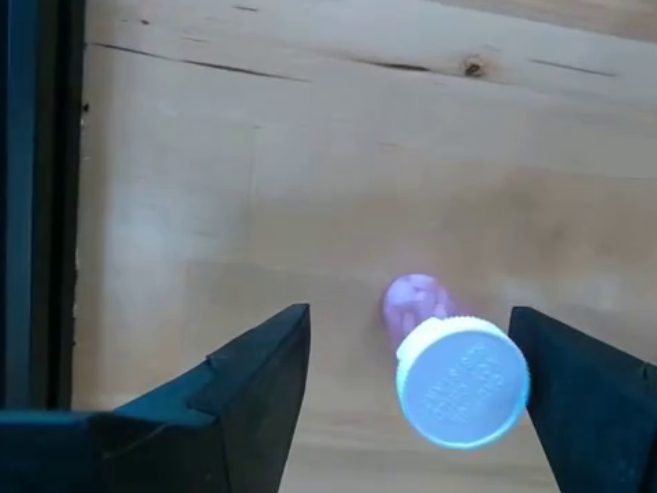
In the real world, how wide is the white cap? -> 2.6 cm
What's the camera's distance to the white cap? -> 8.5 cm
